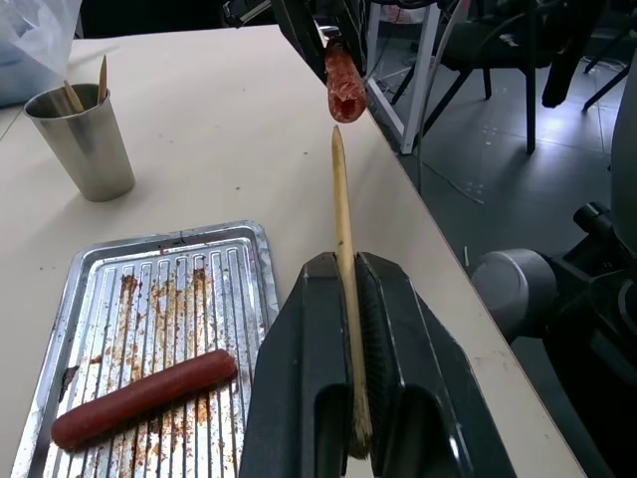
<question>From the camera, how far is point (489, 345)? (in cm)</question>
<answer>approximately 24.0 cm</answer>
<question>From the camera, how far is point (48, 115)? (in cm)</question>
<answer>approximately 32.3 cm</answer>
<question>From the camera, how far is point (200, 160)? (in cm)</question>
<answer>approximately 39.3 cm</answer>
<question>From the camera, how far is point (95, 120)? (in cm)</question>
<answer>approximately 31.0 cm</answer>
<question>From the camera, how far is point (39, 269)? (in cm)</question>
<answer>approximately 29.6 cm</answer>
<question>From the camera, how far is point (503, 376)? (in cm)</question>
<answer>approximately 22.5 cm</answer>
